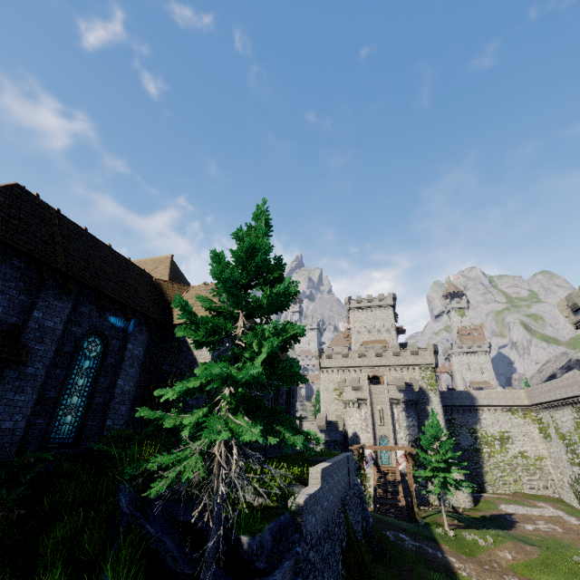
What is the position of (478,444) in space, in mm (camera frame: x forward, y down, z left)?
(49906, 26591, -32361)

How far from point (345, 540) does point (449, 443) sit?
75.8 feet

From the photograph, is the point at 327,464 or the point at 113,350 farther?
the point at 327,464

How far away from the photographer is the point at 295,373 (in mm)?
8461

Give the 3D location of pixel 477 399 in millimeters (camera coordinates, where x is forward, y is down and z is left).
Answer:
(52312, 19699, -33758)

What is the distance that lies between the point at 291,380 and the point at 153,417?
145 inches

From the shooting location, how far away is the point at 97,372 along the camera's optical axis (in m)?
11.1

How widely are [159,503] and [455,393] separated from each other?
59961 millimetres

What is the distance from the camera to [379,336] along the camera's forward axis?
64875 millimetres

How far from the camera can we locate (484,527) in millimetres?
31578

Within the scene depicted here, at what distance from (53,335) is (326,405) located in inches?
1908

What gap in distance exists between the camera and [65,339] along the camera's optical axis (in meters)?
10.1

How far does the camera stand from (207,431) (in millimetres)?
5230

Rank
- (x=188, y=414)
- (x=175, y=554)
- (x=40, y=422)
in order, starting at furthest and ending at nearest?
1. (x=40, y=422)
2. (x=188, y=414)
3. (x=175, y=554)

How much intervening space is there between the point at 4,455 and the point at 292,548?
8.41 metres

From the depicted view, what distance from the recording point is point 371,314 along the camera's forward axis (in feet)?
222

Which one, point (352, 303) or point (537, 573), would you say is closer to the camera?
point (537, 573)

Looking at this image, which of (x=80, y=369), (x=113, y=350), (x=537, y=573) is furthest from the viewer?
(x=537, y=573)

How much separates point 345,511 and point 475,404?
47.6m

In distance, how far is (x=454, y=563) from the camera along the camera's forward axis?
22.1 m

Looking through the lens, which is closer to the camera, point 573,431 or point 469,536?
point 469,536

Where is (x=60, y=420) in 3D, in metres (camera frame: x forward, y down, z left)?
(9.68, 4.34, 7.67)

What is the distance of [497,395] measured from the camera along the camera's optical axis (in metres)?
51.7
